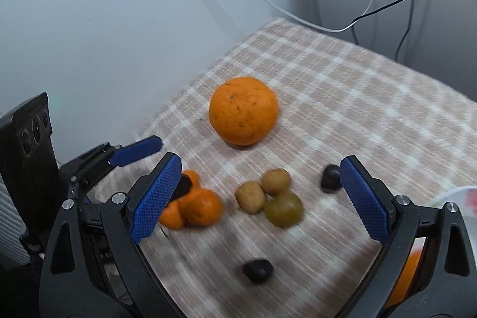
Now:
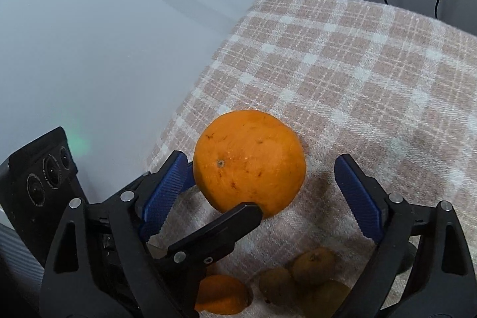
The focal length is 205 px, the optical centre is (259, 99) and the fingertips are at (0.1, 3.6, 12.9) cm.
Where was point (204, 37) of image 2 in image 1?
[220, 40]
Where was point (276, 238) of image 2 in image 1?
[251, 164]
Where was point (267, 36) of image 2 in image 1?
[267, 48]
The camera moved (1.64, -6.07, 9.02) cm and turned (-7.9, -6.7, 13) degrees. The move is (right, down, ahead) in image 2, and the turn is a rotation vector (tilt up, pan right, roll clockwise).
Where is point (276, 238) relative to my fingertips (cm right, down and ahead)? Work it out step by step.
In image 1: (251, 164)
Lens distortion: too large to triangulate
Depth ≈ 11.7 cm
Right of the camera ≈ 1.2 cm
Down from the camera ≈ 9.6 cm
Offset = (right, down, depth) − fingertips = (1.2, 9.6, 11.7) − (0.1, 3.6, 12.9) = (1.1, 6.0, -1.2) cm
Between the fingers? no
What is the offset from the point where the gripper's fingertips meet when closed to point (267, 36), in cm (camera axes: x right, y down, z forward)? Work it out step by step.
In image 1: (267, 48)
Lens distortion: small
Without the rotation = (267, 48) rotated by (7.9, 6.7, -13) degrees = (276, 13)
Shift in y = 13 − 36 = -23 px
Pixels from centre = 13 − 99 = -86 px
Depth = (focal length × move down − pixels from centre × move ahead) / shift = (205 × (-6.07) − (-86) × 9.02) / (-23) = (-1244.35 − (-775.72)) / (-23) = -468.63 / (-23) = 20.4 cm
Right of the camera ≈ 0.8 cm
Down from the camera ≈ -6.5 cm
Offset = (right, down, depth) − fingertips = (0.8, -6.5, 20.4) − (0.1, 3.6, 12.9) = (0.7, -10.1, 7.5) cm
Between the fingers? no
